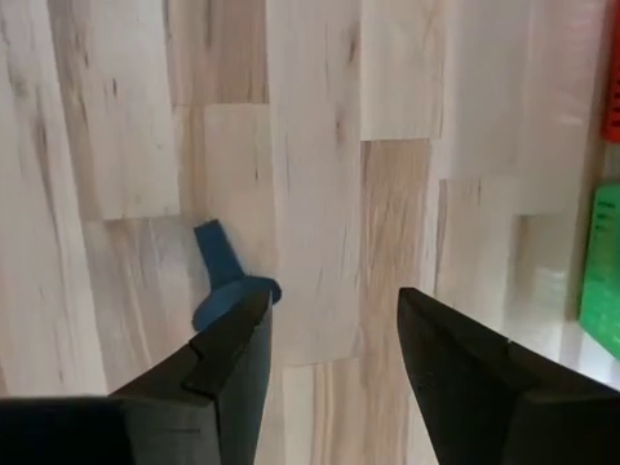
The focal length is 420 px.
Does the end effector need a leftward or rightward shift to align with the dark staple remover at (226,277)?
Answer:
left
Distance the end effector must still advance to draw even with the dark staple remover at (226,277) (centimetres)? Leave out the unit.
Answer:
6
